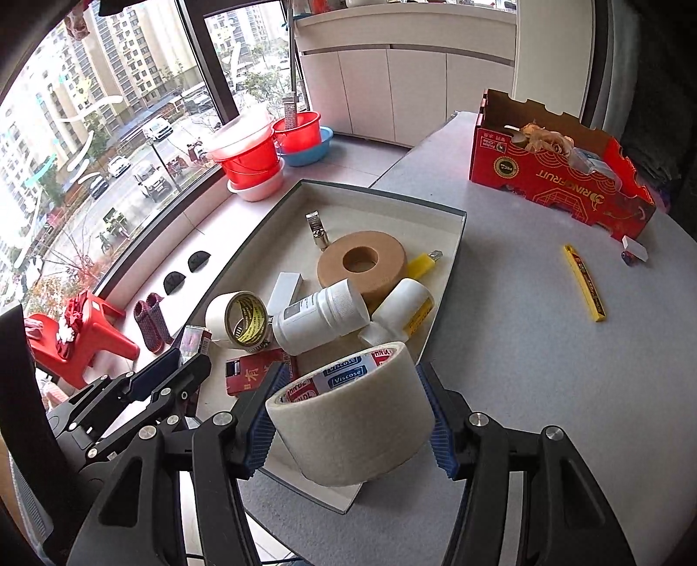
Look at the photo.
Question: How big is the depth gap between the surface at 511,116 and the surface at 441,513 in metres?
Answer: 0.219

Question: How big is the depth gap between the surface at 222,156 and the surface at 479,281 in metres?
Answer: 0.757

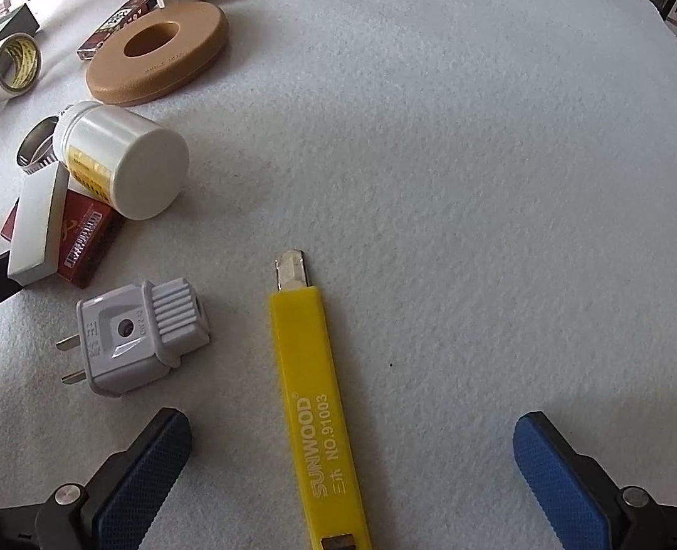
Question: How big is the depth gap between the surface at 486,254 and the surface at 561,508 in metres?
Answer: 0.062

